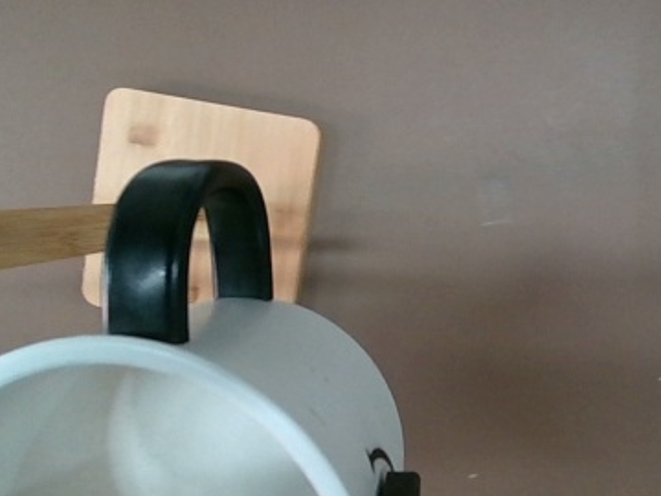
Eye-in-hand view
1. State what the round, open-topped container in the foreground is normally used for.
Holding liquids or drinks.
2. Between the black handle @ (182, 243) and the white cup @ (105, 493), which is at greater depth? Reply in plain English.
Ranking the black handle @ (182, 243) and the white cup @ (105, 493) by depth, the farther comes out as the white cup.
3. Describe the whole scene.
A white cup-like container with a curved black handle fills the lower left of the view. Behind it, a light wooden board with rounded corners lies on a plain brownish-grey surface, and a strip of wood comes in from the left edge. The right side of the surface is mostly empty, with a small black object at the bottom by the container.
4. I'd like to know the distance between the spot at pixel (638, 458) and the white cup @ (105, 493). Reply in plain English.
Straight-line distance, the spot at pixel (638, 458) to the white cup @ (105, 493): 38.1 cm.
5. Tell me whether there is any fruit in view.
No, there isn't any fruit.
